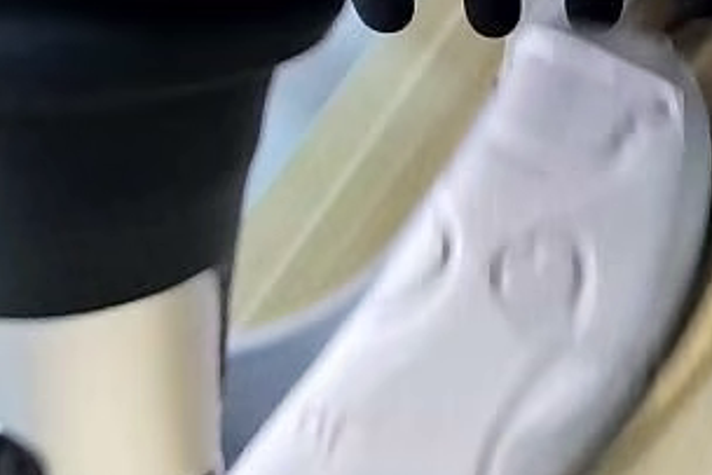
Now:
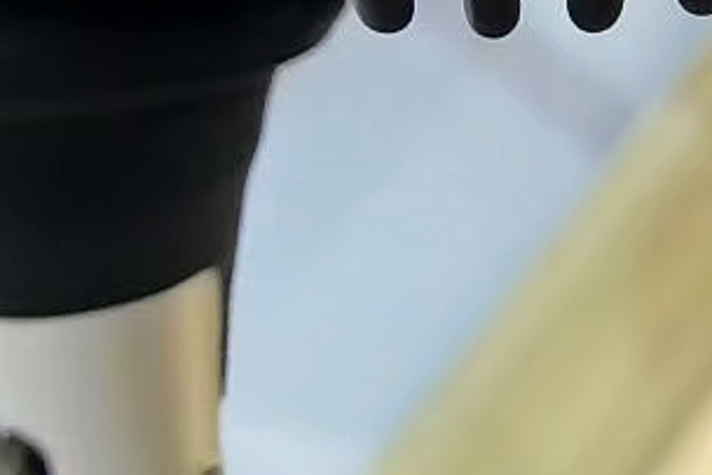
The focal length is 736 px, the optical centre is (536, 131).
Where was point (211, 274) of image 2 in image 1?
on the gripper
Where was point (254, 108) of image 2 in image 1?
on the gripper
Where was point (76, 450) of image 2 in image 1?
on the gripper
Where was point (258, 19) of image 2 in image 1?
on the gripper
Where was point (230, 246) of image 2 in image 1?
on the gripper
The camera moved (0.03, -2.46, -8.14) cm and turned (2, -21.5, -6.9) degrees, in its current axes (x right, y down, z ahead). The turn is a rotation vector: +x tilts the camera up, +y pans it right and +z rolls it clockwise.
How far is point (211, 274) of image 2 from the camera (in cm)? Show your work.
Same point in image 1: it moves with the camera, so can't triangulate
Depth by eye ≈ 6.6 cm
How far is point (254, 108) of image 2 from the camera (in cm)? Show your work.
Same point in image 1: it moves with the camera, so can't triangulate
Depth by eye ≈ 6.2 cm
